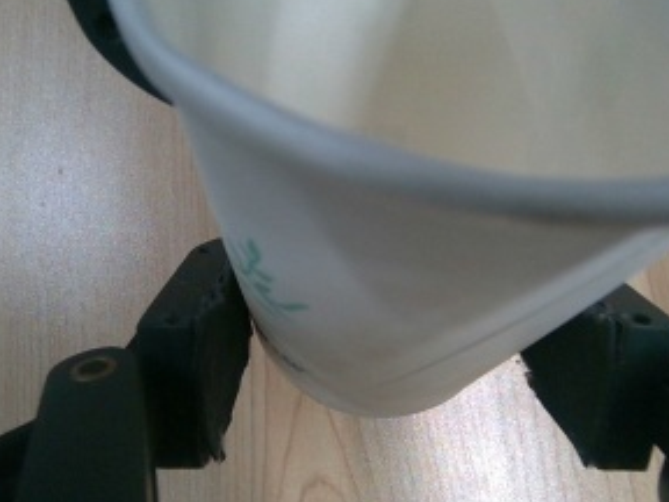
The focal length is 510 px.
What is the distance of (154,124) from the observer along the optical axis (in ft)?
0.528

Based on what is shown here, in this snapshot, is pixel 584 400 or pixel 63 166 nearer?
pixel 584 400

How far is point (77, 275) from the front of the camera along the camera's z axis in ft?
0.500

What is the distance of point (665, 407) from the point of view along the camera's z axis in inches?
2.62

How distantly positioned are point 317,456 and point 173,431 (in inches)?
3.44

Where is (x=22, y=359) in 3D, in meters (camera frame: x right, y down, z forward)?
(-0.092, 0.032, 0.148)

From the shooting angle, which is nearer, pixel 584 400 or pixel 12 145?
pixel 584 400

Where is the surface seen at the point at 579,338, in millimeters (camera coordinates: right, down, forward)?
(37, 13, 75)

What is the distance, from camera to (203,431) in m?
0.070

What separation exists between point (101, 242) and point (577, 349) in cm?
13.4

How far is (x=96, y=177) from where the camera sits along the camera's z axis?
0.157 metres

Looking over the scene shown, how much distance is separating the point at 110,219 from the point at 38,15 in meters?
0.075

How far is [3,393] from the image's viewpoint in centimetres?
14.7

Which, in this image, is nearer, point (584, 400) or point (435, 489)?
point (584, 400)

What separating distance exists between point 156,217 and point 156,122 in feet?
0.103

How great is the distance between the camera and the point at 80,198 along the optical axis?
0.156m

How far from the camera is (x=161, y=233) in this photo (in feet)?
0.511
